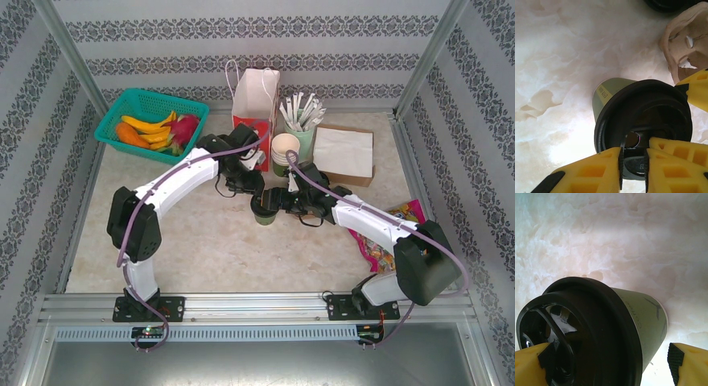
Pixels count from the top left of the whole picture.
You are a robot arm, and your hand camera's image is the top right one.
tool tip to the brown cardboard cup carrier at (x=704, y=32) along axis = 18.6 cm
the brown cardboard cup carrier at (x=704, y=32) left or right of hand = Right
